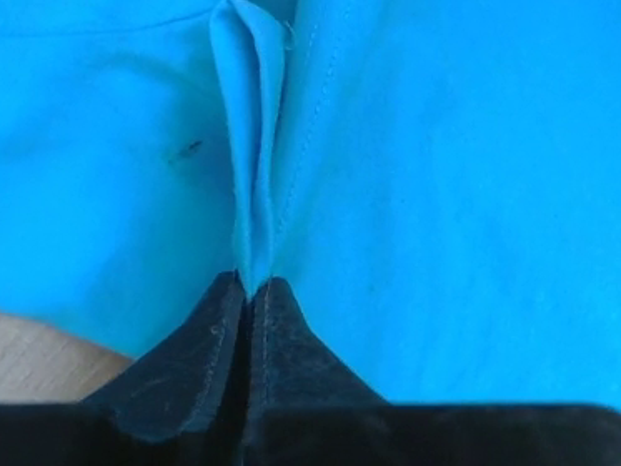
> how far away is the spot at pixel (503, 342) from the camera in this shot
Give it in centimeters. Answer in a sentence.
From where the picture was taken, the spot at pixel (503, 342) is about 19.0 cm away.
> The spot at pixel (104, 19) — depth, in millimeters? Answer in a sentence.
The camera is separated from the spot at pixel (104, 19) by 158 mm.
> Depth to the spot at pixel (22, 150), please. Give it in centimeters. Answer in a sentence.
Looking through the camera, the spot at pixel (22, 150) is about 16.0 cm away.
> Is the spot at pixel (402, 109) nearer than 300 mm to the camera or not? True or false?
true
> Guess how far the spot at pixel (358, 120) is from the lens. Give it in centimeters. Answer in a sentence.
From where the picture was taken, the spot at pixel (358, 120) is about 17.7 cm away.
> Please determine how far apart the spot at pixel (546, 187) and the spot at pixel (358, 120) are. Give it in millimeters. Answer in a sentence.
Between the spot at pixel (546, 187) and the spot at pixel (358, 120), the distance is 62 mm.
